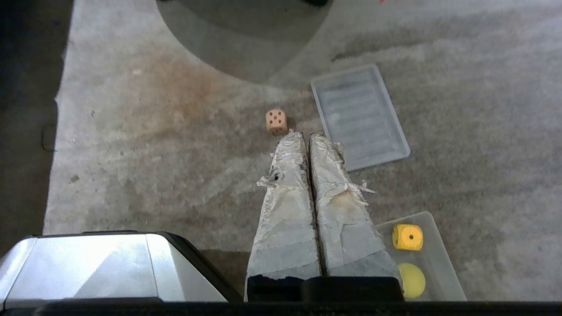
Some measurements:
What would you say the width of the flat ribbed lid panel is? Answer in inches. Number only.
7.4
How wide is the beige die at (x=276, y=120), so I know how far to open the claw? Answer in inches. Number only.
2.1
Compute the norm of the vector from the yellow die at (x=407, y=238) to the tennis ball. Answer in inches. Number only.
3.2
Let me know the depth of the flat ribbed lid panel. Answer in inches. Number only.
28.7
